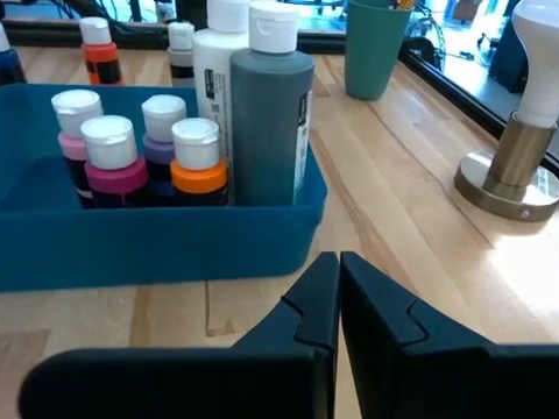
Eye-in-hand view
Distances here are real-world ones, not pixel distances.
how far the point at 162,58 from the point at 319,244
=> approx. 492 millimetres
Tell me how far into the scene the point at 92,267 sits, measured from the camera.
=> approx. 242 millimetres
How far off is the point at 388,246 from whoever took this picture?
=> approx. 298 millimetres
